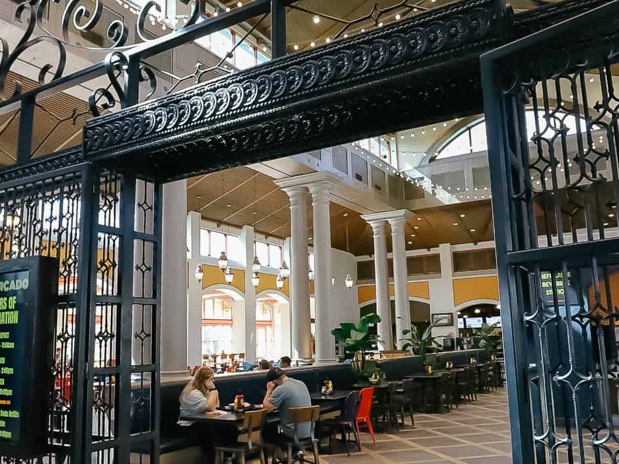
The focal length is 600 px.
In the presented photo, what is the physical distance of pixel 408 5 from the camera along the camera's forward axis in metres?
2.46

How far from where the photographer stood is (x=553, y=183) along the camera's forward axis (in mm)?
1900

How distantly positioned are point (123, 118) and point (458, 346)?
18.4 m

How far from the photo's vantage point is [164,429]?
6259mm

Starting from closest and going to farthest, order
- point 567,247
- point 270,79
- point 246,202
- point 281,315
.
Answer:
point 567,247
point 270,79
point 246,202
point 281,315

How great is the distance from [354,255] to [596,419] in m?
24.6

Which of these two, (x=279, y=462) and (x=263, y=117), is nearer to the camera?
(x=263, y=117)

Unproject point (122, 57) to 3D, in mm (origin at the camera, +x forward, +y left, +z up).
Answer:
(3321, 1039, 966)

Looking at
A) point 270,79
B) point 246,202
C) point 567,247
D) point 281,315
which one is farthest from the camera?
point 281,315

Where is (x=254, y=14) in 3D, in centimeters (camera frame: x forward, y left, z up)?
(274, 25, 99)

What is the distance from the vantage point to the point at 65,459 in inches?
138

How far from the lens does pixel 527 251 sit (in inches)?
73.9

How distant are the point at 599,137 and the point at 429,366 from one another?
621cm

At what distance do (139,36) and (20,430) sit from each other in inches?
81.6

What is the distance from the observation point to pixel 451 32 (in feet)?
7.17

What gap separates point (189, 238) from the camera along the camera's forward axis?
53.4 feet

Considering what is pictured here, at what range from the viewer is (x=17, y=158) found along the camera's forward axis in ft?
11.8

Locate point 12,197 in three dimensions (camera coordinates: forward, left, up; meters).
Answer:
(3.57, 1.79, 0.21)

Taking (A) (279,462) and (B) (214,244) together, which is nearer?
(A) (279,462)

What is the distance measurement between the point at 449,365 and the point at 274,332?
10.2m

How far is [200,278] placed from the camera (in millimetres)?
14409

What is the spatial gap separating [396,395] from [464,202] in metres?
9.71
